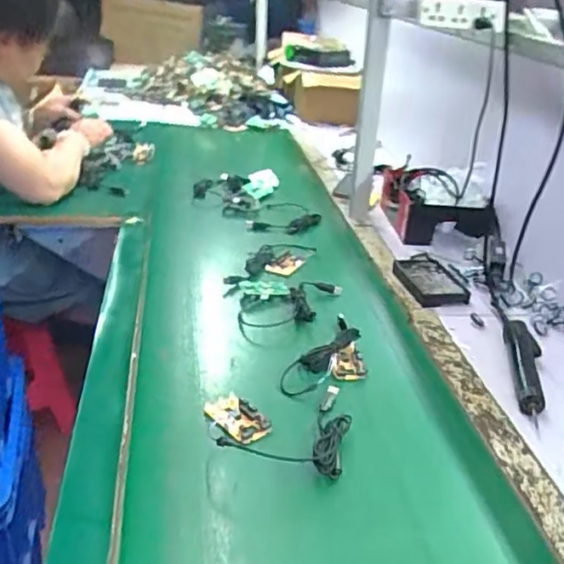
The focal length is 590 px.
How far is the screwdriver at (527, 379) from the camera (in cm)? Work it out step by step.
Opposite edges: (514, 319), (536, 428)
Actual size across the line of sight ≈ 15.7 cm
Size in pixels = √((536 − 514)² + (428 − 319)²) = 111 px
Distance from the camera = focal length × actual size ÷ size in pixels = 590 × 15.7 ÷ 111 = 83.5 cm
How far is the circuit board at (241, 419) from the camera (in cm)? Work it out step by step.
Opposite edges: (214, 399), (261, 438)
Actual size across the line of sight ≈ 7.1 cm
Size in pixels = √((261 − 214)² + (438 − 399)²) = 61 px
Distance from the camera = focal length × actual size ÷ size in pixels = 590 × 7.1 ÷ 61 = 68.7 cm
